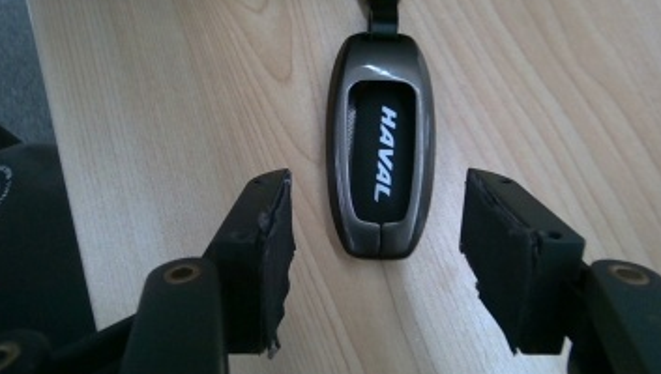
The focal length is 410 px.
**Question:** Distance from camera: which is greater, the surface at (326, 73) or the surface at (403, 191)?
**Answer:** the surface at (326, 73)

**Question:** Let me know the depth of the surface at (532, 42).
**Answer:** about 17.5 cm

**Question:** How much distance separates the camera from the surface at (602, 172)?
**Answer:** about 16.1 cm

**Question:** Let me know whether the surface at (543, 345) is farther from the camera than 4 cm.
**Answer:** yes

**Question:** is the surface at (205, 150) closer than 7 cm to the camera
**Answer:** no

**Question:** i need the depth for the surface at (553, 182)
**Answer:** about 16.2 cm

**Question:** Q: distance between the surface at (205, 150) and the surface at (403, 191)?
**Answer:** about 8.3 cm

